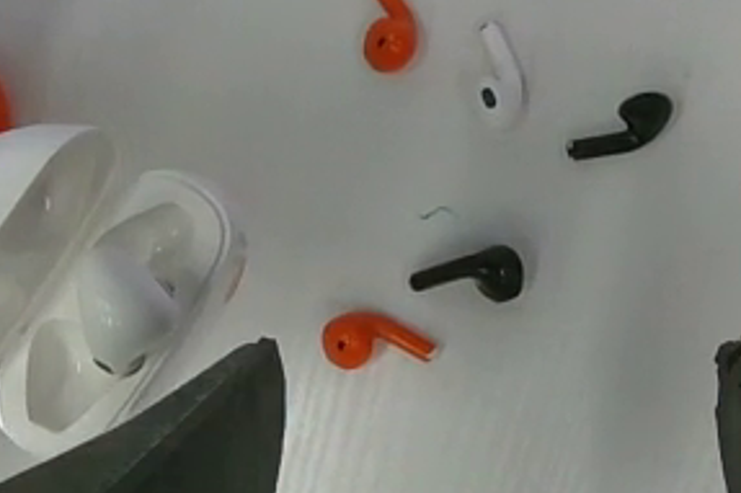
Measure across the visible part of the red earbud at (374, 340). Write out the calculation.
Real size ~ 3.0 cm
Endpoints: (324, 340), (429, 340)
Size in pixels = 429 - 324 = 105 px
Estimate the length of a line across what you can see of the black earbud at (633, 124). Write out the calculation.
Real size ~ 2.8 cm
Endpoints: (588, 159), (668, 98)
Size in pixels = sqrt((668 - 588)**2 + (159 - 98)**2) = 101 px
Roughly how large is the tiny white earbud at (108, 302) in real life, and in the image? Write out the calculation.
Real size ~ 1.5 cm
Endpoints: (79, 272), (153, 347)
Size in pixels = sqrt((153 - 79)**2 + (347 - 272)**2) = 105 px
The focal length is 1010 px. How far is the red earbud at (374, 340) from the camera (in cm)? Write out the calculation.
Distance from the camera = focal length * real size / size in pixels = 1010 * 3.0 / 105 = 28.9 cm
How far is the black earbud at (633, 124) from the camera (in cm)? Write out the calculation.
Distance from the camera = focal length * real size / size in pixels = 1010 * 2.8 / 101 = 28.0 cm
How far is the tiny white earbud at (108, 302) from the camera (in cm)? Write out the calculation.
Distance from the camera = focal length * real size / size in pixels = 1010 * 1.5 / 105 = 14.4 cm
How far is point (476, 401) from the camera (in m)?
0.290
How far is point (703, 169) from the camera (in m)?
0.292
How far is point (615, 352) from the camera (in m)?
0.289
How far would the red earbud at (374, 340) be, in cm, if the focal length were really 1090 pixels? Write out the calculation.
Distance from the camera = focal length * real size / size in pixels = 1090 * 3.0 / 105 = 31.1 cm
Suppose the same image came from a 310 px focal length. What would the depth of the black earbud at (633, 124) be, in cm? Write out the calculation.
Distance from the camera = focal length * real size / size in pixels = 310 * 2.8 / 101 = 8.6 cm
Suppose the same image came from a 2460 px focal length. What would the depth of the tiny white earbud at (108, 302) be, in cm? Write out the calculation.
Distance from the camera = focal length * real size / size in pixels = 2460 * 1.5 / 105 = 35.1 cm
